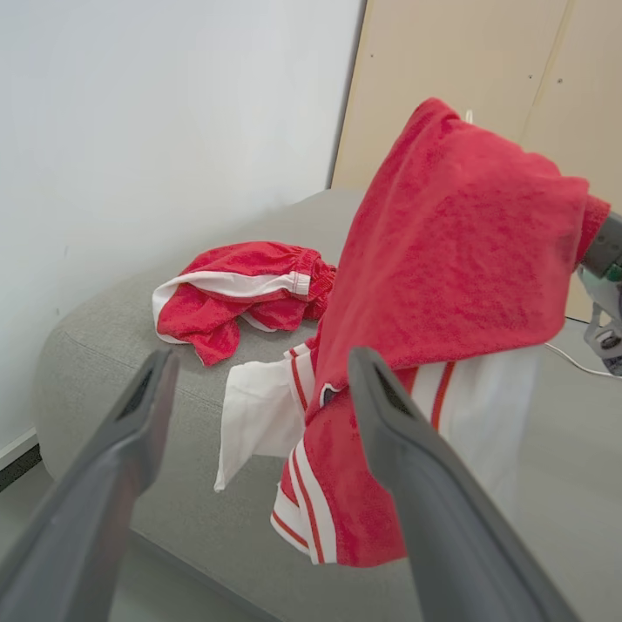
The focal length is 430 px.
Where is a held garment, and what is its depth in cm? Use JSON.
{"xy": [461, 247], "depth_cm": 17.2}
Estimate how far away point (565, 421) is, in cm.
98.5
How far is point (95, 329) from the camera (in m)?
0.504
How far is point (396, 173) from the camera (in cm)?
20.0
